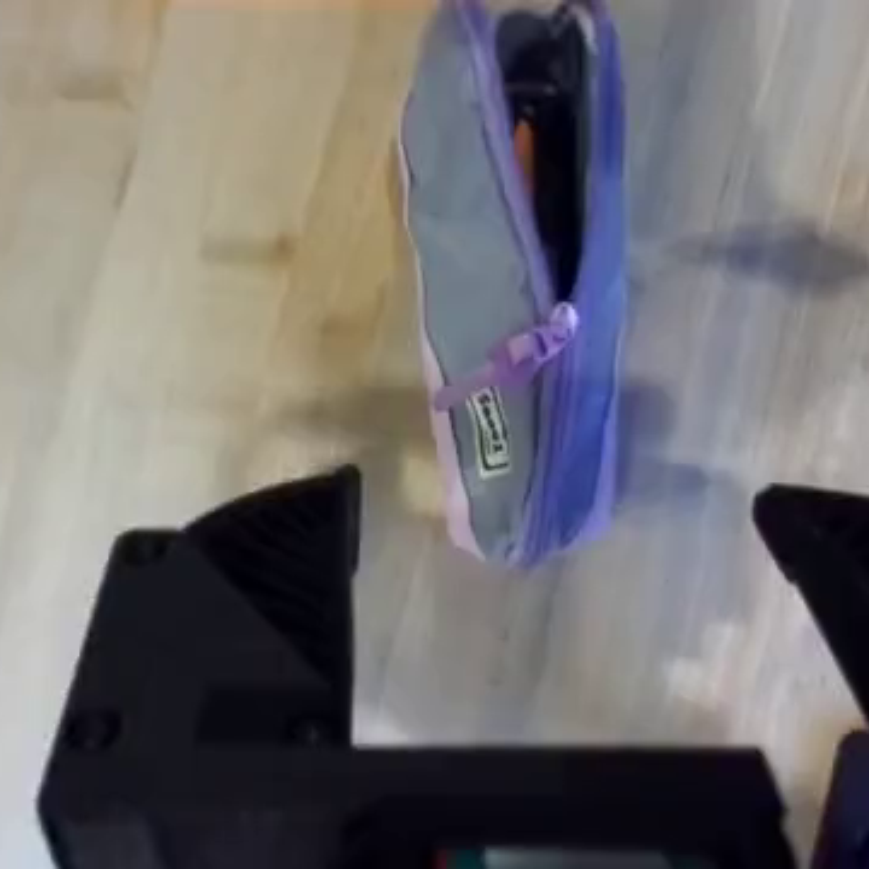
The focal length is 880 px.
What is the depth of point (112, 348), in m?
0.423
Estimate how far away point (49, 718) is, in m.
0.418
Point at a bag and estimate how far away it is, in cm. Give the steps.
Location: (553, 107)
Edges: (418, 283), (624, 279)
Size in the image = sqrt((624 - 418)^2 + (283 - 279)^2) = 206 px
Physical size: about 7.7 cm
Distance from the camera = focal length * physical size / size in the image = 880 * 7.7 / 206 = 32.9 cm
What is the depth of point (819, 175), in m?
0.396
